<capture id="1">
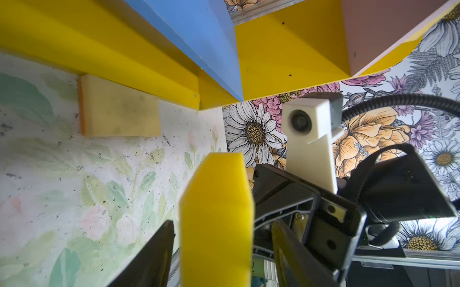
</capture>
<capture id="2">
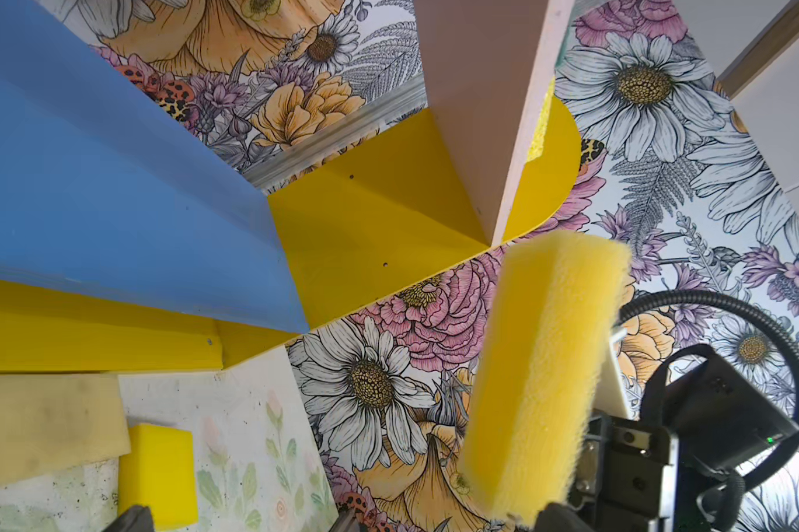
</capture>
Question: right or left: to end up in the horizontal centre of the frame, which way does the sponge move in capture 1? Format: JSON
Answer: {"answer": "right"}

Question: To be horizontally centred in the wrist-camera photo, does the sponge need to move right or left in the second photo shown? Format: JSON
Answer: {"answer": "left"}

